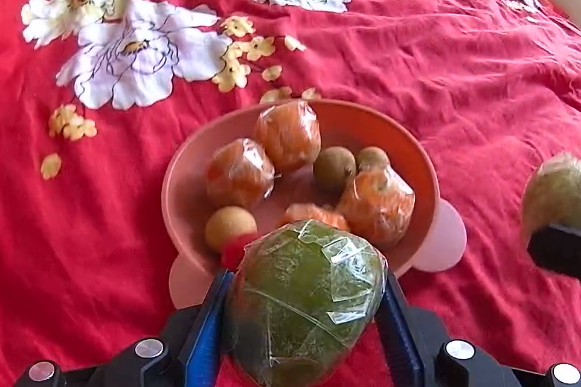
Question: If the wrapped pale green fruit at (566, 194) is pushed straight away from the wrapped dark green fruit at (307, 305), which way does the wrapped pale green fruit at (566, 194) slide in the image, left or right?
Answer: Right

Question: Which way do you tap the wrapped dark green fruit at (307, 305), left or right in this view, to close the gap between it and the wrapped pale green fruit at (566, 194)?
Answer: Right

